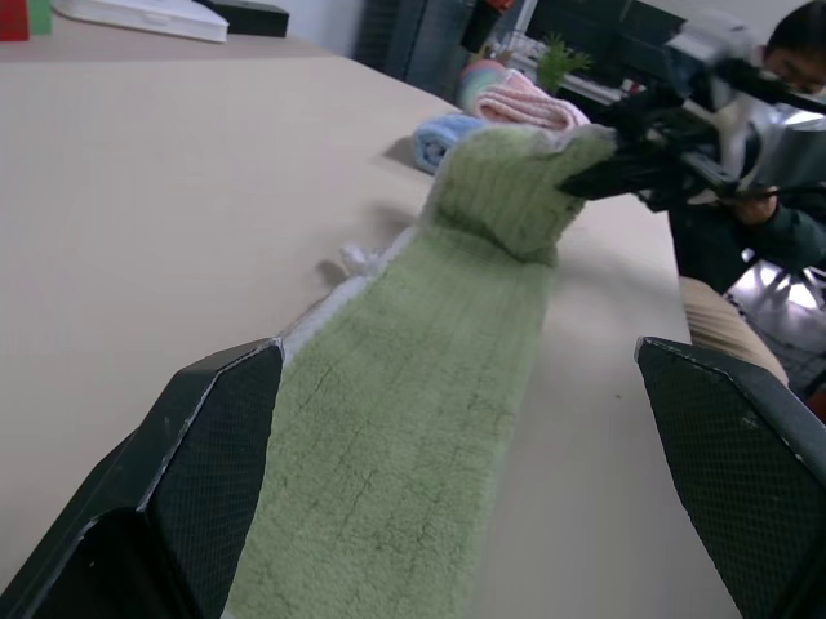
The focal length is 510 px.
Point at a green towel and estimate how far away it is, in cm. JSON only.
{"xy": [396, 406], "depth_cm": 21.1}
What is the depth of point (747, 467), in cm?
6.8
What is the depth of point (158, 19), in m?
0.62
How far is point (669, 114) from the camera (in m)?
0.33
